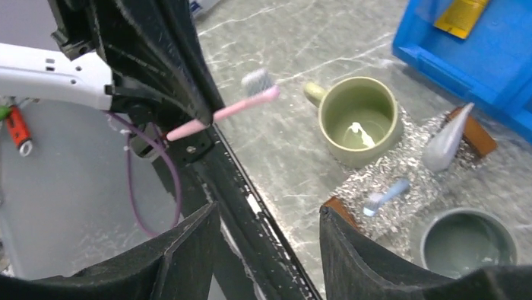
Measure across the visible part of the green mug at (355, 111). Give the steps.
True span ≈ 10.1 cm
Opposite edges: (342, 81), (376, 157)
Span in the image = √((376 - 342)² + (157 - 81)²) = 83 px
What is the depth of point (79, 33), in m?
0.20
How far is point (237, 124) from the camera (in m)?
0.54
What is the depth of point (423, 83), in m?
0.45
